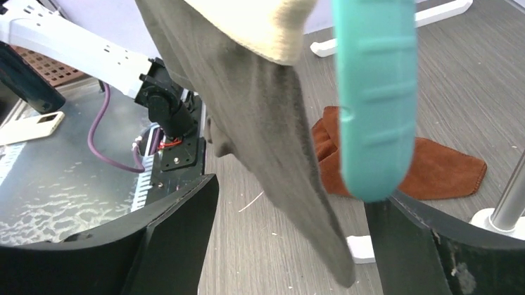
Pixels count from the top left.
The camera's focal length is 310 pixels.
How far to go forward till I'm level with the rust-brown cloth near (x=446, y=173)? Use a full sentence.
The rust-brown cloth near (x=446, y=173) lies ahead of the gripper tips, along the gripper axis, by 6.5 in.
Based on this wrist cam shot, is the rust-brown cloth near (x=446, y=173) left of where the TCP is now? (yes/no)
no
